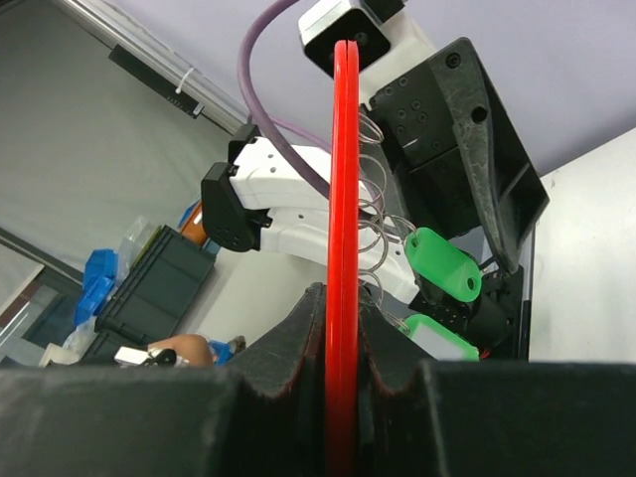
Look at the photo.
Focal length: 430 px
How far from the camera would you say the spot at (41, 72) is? Estimated at 107.9 in.
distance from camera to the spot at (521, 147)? Its depth is about 9.0 in.
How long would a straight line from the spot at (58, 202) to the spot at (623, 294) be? Straight line: 111.7 in.
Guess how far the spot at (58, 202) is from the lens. Around 101.9 in.
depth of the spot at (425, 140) 9.8 in from the camera.
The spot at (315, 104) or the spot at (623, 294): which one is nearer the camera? The spot at (623, 294) is the nearer one.
